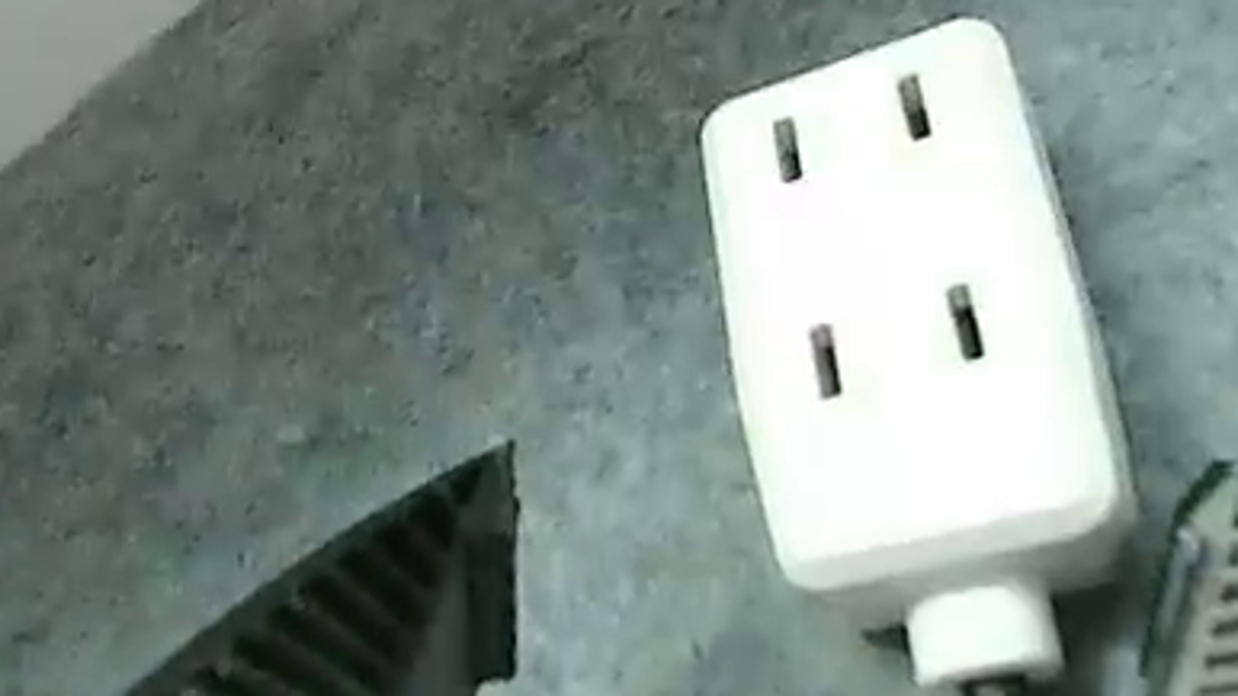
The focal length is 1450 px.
(1) The white outlet block at pixel (918,315) length?
Solution: 53 mm
(2) 50 mm wide hole, the white outlet block at pixel (918,315) pass or not
True or false?
Solution: True
(3) Could you estimate how far the white outlet block at pixel (918,315) is from the camera?
Solution: 113 mm
